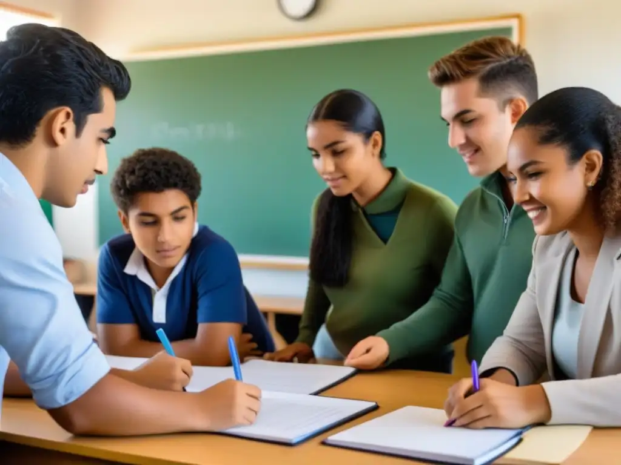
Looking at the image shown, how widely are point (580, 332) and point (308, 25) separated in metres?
2.47

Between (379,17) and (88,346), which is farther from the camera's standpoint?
(379,17)

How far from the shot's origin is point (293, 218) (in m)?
3.48

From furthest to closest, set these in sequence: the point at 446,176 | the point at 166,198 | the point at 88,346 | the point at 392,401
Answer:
the point at 446,176 → the point at 166,198 → the point at 392,401 → the point at 88,346

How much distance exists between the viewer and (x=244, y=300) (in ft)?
6.04

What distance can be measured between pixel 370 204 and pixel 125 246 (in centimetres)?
67

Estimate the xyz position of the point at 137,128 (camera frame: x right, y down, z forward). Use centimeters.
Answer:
(-94, -57, 387)

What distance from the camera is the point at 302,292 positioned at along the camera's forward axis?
11.2 ft

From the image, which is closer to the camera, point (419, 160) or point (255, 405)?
point (255, 405)

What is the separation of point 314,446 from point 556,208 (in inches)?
22.9

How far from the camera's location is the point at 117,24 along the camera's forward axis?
388cm

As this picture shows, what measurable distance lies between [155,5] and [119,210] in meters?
2.24

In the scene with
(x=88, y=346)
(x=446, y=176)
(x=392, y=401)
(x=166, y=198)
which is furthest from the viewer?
(x=446, y=176)

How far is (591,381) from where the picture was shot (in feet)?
3.81

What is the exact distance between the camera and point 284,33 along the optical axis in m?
3.46

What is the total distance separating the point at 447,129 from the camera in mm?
3088

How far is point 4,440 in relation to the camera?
3.92 ft

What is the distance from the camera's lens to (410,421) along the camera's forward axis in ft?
3.89

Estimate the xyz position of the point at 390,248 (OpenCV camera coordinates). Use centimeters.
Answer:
(21, 4, 188)

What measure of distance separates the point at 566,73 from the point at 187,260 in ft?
6.17

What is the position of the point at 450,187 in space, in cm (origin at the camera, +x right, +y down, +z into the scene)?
(61, -20, 312)

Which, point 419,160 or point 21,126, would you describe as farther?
point 419,160

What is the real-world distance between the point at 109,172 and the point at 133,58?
0.63m
